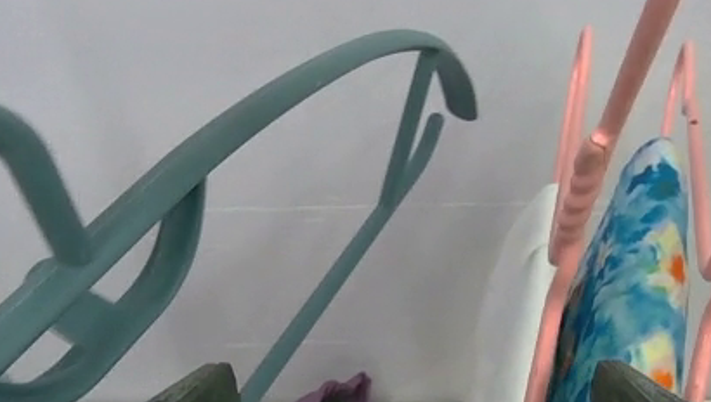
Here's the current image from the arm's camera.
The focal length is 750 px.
Depth to the spot at pixel (x=254, y=295), please. Tell me briefly.
=> I'd estimate 585 millimetres.
what is distance of the spot at pixel (x=226, y=241) to the camera
Tell me briefly.
=> It's about 550 millimetres away.
Nearer to camera: the spot at pixel (x=531, y=193), or the spot at pixel (x=132, y=324)? Tell me briefly.
=> The spot at pixel (x=132, y=324) is in front.
Is the distance from the camera to the spot at pixel (x=236, y=342) smaller than the distance from the camera to the spot at pixel (x=309, y=177)? Answer yes or no.
=> No
Can you tell how far the spot at pixel (x=300, y=59) is from the camera? Tell me briefly.
=> I'd estimate 453 millimetres.
